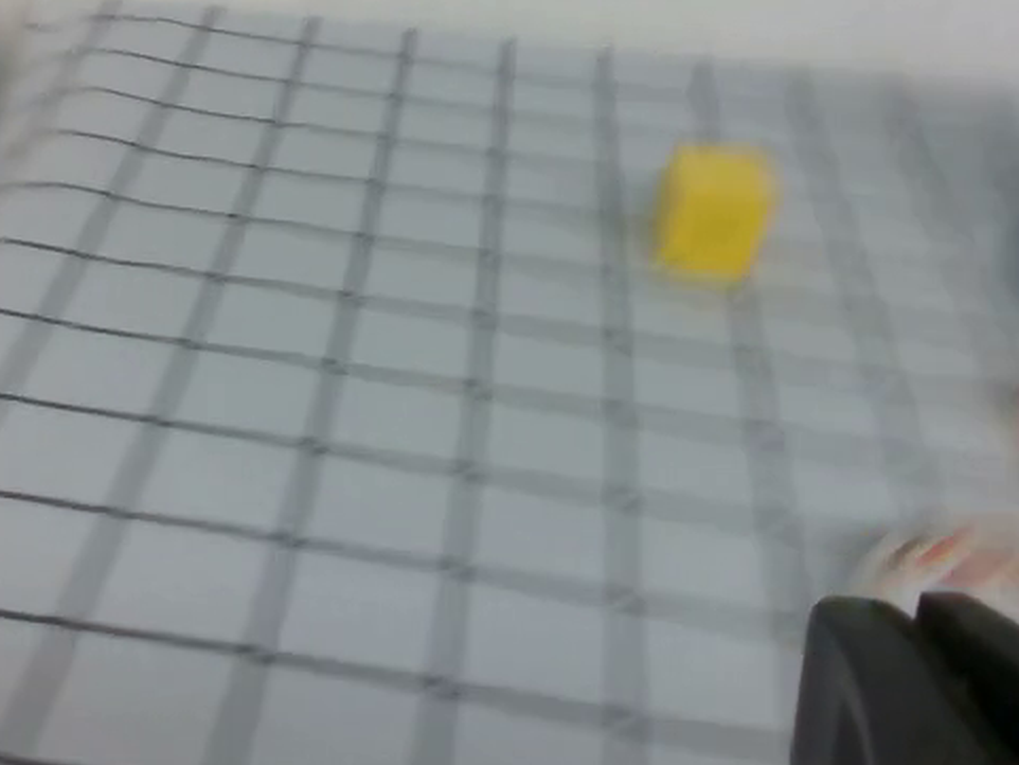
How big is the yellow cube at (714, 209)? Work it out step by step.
Actual span ≈ 5.3 cm
Opposite edges: (704, 278), (725, 147)
Span in pixels = √((725 − 704)² + (278 − 147)²) = 133 px
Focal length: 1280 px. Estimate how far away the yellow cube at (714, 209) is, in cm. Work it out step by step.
Distance = focal length × actual span / span in pixels = 1280 × 5.3 / 133 = 51.0 cm
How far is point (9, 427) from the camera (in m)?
0.381
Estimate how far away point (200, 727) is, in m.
0.307
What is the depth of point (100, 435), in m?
0.384
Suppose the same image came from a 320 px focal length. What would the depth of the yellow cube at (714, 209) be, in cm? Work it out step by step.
Distance = focal length × actual span / span in pixels = 320 × 5.3 / 133 = 12.8 cm
